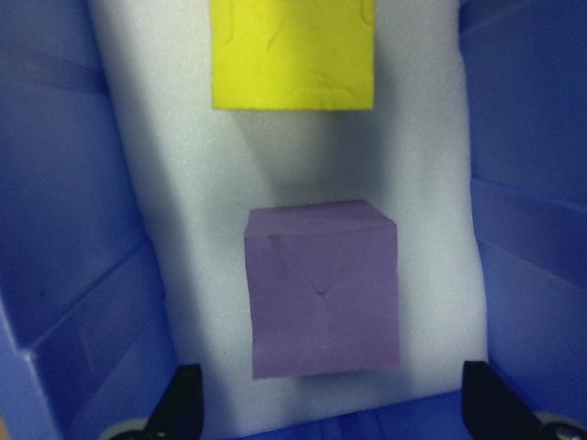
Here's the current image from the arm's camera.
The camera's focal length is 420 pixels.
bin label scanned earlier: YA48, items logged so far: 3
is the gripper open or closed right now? it's open, with the two fingers spread well apart.
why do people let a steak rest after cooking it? resting helps the meat hold on to its juices when you cut it.
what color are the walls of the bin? the bin walls are blue.
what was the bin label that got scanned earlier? YA48
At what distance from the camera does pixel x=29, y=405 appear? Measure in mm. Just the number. 127
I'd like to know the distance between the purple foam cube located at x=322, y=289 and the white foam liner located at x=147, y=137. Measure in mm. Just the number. 119
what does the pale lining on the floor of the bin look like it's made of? it looks like soft foam.
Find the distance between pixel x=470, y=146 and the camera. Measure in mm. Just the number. 220
